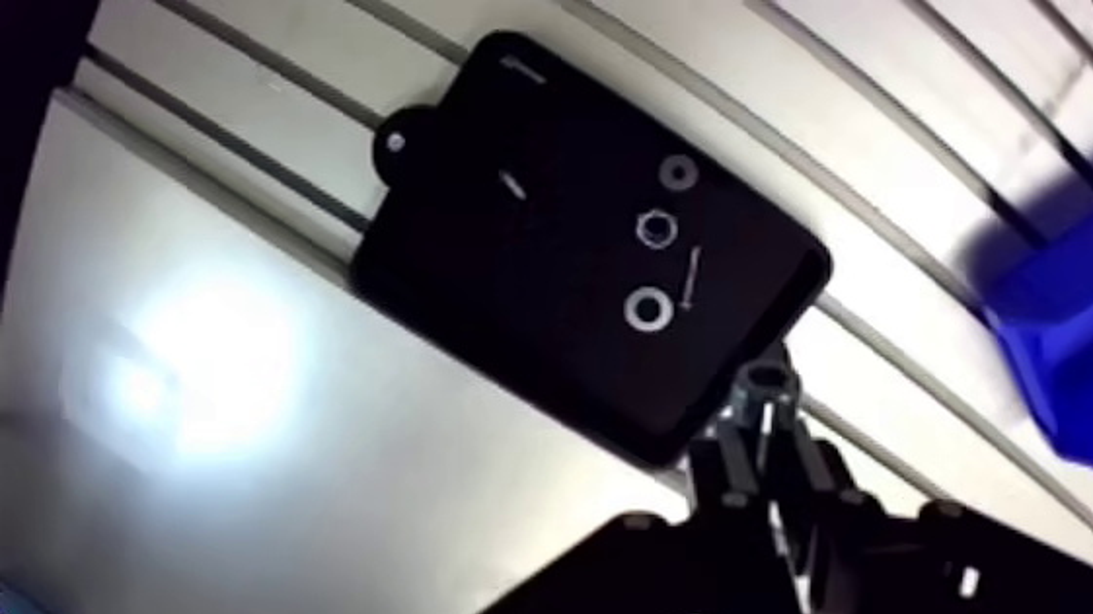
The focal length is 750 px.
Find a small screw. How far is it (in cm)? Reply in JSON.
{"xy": [511, 184], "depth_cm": 34.3}
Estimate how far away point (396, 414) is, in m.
0.40
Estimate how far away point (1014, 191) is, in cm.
34.5
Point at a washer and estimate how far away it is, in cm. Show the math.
Location: (643, 305)
Opposite edges: (624, 309), (675, 309)
Size in the image = 675 - 624 = 51 px
Physical size ~ 2.5 cm
Distance = focal length * physical size / size in the image = 750 * 2.5 / 51 = 36.8 cm
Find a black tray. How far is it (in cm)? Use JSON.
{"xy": [489, 264], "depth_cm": 36.3}
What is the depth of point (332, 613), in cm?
46.2
